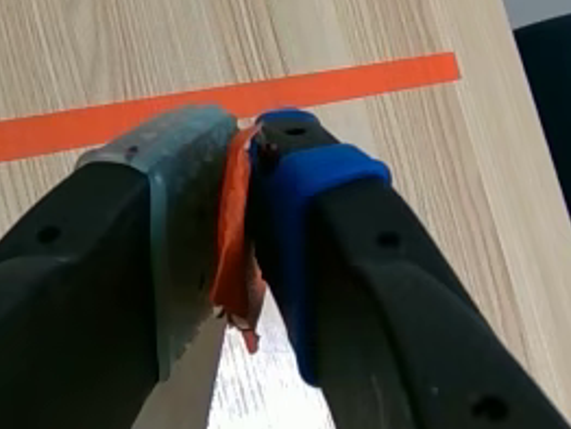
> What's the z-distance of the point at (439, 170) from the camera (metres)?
approximately 0.552 metres
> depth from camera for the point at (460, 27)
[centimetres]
approximately 58.2 centimetres
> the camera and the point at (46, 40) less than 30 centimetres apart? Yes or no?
no
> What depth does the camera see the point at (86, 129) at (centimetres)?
approximately 43.8 centimetres
